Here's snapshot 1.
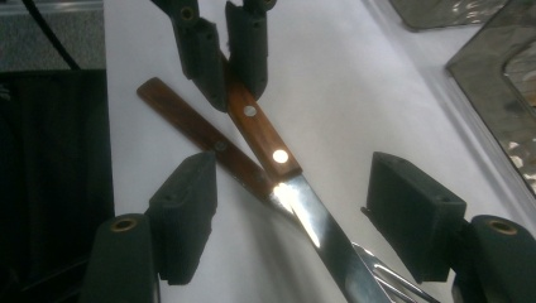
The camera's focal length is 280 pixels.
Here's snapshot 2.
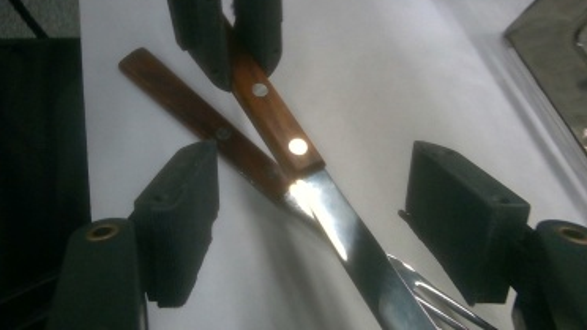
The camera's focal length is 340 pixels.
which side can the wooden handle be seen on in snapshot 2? left
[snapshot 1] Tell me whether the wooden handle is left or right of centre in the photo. left
